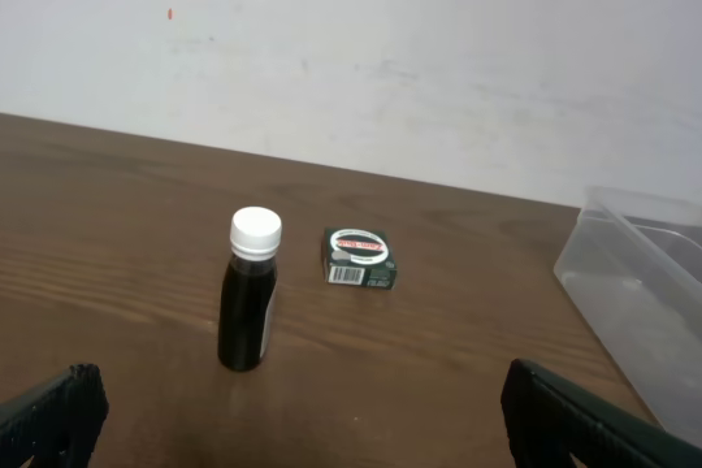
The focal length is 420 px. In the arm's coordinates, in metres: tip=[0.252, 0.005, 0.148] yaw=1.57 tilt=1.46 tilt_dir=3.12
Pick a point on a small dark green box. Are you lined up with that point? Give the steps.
Small dark green box: at (359, 261)
Where the gripper would land if it went straight down: below the image
Error right in the image ≈ 0.082 m
Error up in the image ≈ 0.245 m
Image right, in the arm's axes = (cos(yaw), sin(yaw)) = (cos(1.57), sin(1.57)) = (0.001, 1.000)
Image up, in the arm's axes = (-sin(yaw), cos(yaw)) = (-1.000, 0.001)
Move = error right * image right + error up * image up = 0.082 * (0.001, 1.000) + 0.245 * (-1.000, 0.001) = (-0.245, 0.082) m
Target = tip + move = (0.252, 0.005) + (-0.245, 0.082) = (0.007, 0.087) m
Distance to move = sqrt((-0.245)^2 + 0.082^2) = 0.258 m
Lined up (within 0.02 m)? 0.258 >= 0.02, so no
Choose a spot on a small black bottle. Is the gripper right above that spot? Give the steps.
Small black bottle: at (248, 285)
Where the gripper would land if it went straight down: below the image
Error right in the image ≈ -0.012 m
Error up in the image ≈ 0.139 m
Image right, in the arm's axes = (cos(yaw), sin(yaw)) = (cos(1.57), sin(1.57)) = (0.001, 1.000)
Image up, in the arm's axes = (-sin(yaw), cos(yaw)) = (-1.000, 0.001)
Move = error right * image right + error up * image up = -0.012 * (0.001, 1.000) + 0.139 * (-1.000, 0.001) = (-0.139, -0.012) m
Target = tip + move = (0.252, 0.005) + (-0.139, -0.012) = (0.113, -0.007) m
Distance to move = sqrt((-0.139)^2 + (-0.012)^2) = 0.140 m
Lined up (within 0.02 m)? 0.140 >= 0.02, so no
